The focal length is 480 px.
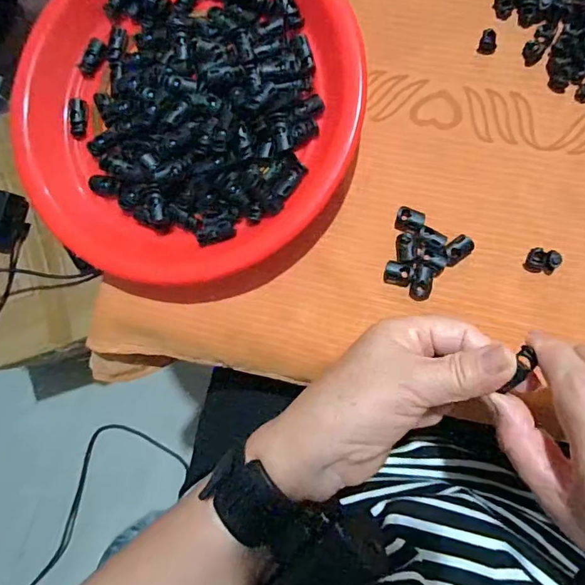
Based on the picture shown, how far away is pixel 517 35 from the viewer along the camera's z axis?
1.072 ft

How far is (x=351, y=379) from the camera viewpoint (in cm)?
25.1

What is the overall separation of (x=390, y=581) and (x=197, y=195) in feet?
0.868

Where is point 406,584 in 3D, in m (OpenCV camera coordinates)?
(0.063, 0.159, 0.268)

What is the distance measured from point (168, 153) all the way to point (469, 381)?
0.791ft

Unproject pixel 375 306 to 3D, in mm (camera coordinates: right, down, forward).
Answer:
(59, 10, 337)

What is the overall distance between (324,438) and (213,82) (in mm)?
244

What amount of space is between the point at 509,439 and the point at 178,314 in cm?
22.8

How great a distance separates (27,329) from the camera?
0.742 meters

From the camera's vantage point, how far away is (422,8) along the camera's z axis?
341 mm

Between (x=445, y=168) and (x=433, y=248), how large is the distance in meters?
0.061

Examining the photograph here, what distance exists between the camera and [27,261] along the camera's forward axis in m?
0.759

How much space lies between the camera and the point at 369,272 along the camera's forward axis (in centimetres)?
34.1

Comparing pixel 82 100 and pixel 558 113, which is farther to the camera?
pixel 82 100

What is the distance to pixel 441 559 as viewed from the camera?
28.7 cm

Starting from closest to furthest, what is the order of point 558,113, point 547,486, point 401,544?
point 547,486
point 401,544
point 558,113

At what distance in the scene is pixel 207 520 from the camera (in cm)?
27.5

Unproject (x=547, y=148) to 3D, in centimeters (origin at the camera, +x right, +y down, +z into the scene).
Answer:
(17.7, -10.0, 31.7)

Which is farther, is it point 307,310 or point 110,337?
point 110,337

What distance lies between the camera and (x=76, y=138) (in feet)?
1.248

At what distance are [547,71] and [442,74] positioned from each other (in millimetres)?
72

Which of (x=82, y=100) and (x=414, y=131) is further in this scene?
(x=82, y=100)

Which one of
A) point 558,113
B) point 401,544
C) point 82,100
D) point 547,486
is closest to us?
point 547,486
